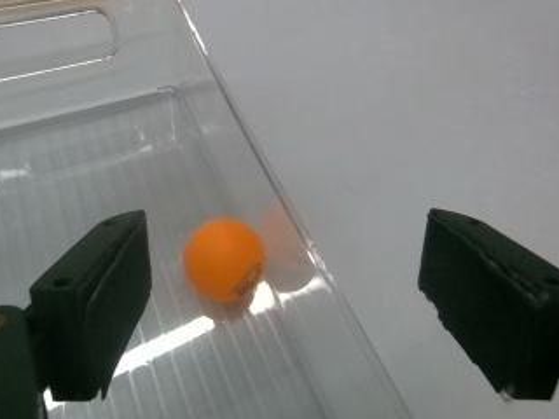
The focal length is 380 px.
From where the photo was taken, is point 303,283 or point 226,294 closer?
point 226,294

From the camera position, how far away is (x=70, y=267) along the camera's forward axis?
0.224 feet

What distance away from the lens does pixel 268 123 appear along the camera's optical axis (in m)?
0.26

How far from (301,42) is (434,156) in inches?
5.40

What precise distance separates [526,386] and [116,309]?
7.9cm

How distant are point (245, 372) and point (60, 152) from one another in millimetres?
172

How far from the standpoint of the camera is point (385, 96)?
11.55 inches

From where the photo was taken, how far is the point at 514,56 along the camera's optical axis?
1.115 ft

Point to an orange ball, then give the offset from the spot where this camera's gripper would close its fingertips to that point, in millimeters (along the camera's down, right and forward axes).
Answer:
[224, 259], offset (15, -26, 59)

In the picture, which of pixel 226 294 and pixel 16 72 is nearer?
pixel 226 294

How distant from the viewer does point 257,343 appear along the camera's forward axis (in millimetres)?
194

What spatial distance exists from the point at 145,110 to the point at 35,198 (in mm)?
89

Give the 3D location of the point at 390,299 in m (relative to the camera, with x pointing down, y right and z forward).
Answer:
(0.050, 0.061, 0.217)

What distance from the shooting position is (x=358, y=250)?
0.23 metres

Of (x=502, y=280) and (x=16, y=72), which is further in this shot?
(x=16, y=72)

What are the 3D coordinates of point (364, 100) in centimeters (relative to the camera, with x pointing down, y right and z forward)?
(-8.1, 6.2, 28.8)

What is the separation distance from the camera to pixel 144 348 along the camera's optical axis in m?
0.18

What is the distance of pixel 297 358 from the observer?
0.19m
